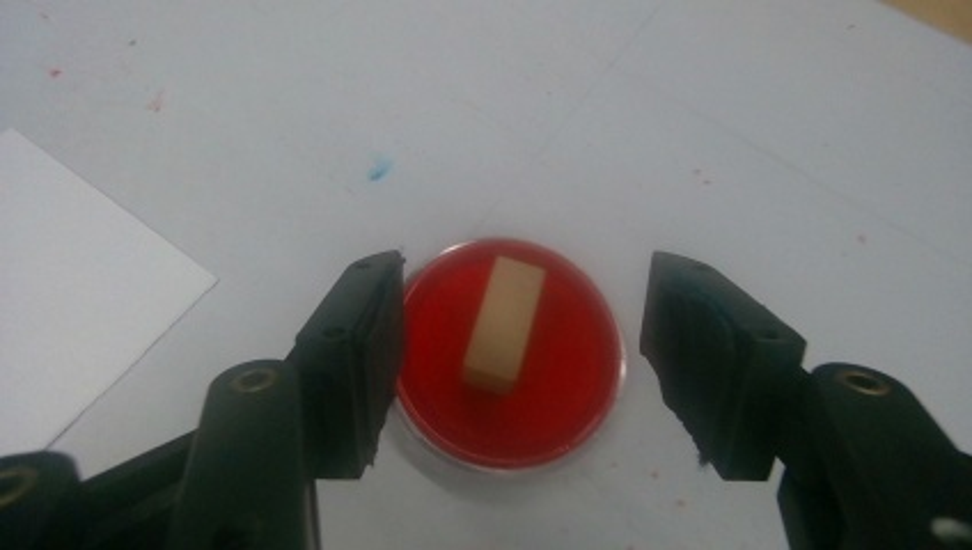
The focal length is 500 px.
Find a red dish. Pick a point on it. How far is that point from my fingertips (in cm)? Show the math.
Where the fingertips would meet: at (524, 313), depth ≈ 11.2 cm
Red dish: at (574, 397), depth ≈ 15.6 cm
Ahead = object depth - fingertip depth = 15.6 - 11.2 = 4.4 cm
Right of the fingertips ≈ 1.9 cm
Down from the fingertips ≈ 3.0 cm
Straight-line distance = √(ahead² + right² + down²) = √(4.4² + 1.9² + 3.0²) = 5.7 cm
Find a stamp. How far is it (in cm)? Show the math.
Position in the image: (505, 324)
Opposite edges: (476, 318), (530, 332)
Apparent span = √((530 - 476)² + (332 - 318)²) = 56 px
Actual span ≈ 1.5 cm
Depth = focal length · actual span / apparent span = 500 · 1.5 / 56 = 13.4 cm
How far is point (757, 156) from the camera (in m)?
0.22
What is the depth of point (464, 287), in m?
0.17
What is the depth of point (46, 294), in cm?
16.5
